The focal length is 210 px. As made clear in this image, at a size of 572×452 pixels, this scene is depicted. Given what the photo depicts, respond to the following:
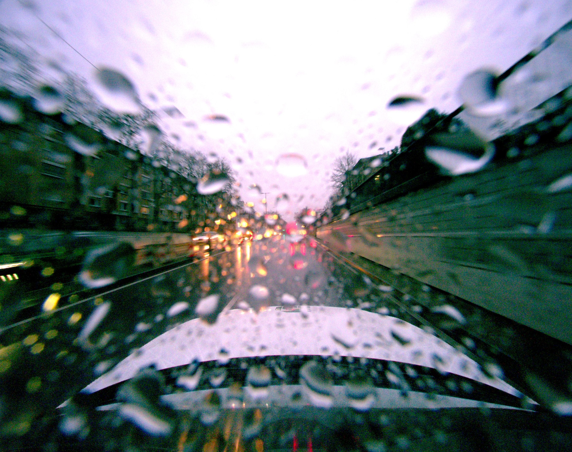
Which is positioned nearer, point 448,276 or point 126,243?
point 448,276

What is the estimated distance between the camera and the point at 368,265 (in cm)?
766

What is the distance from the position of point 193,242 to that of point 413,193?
9358mm

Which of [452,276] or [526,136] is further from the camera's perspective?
[452,276]

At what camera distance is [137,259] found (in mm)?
8119

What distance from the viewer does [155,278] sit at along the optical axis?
26.7 ft

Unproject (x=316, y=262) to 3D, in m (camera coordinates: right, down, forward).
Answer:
(1.13, 1.58, 9.08)

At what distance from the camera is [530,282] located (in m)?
2.59

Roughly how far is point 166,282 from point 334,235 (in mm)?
10905

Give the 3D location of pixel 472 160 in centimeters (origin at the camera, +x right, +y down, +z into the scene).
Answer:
(279, -97, 327)

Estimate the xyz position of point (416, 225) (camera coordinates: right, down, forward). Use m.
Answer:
(2.99, 0.02, 5.05)

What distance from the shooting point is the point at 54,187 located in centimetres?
2472

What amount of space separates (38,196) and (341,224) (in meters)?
32.1

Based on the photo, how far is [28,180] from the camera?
888 inches

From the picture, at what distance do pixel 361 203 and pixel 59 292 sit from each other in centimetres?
925

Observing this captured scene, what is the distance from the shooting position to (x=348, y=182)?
4084 centimetres

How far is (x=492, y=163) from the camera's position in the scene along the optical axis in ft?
10.1

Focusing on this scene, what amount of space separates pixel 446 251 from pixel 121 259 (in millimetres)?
9995

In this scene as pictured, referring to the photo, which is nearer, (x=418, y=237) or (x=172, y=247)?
(x=418, y=237)

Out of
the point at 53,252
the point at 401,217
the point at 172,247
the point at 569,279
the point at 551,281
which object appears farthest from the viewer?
the point at 172,247

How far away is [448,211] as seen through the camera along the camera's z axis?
13.1 feet

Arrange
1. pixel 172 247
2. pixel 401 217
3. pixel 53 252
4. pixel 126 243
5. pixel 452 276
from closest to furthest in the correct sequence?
pixel 452 276
pixel 401 217
pixel 53 252
pixel 126 243
pixel 172 247

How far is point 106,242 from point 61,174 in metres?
27.8
